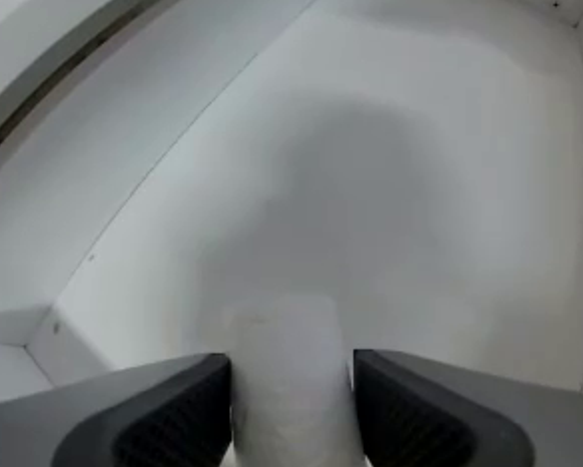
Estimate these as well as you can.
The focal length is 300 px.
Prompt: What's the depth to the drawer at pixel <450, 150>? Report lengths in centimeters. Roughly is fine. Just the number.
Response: 17

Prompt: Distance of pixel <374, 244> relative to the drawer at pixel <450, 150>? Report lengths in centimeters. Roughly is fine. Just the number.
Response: 8

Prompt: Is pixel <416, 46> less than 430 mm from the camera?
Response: yes

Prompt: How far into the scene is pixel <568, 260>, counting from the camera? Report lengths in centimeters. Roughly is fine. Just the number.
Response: 14

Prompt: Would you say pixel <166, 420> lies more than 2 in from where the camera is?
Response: yes

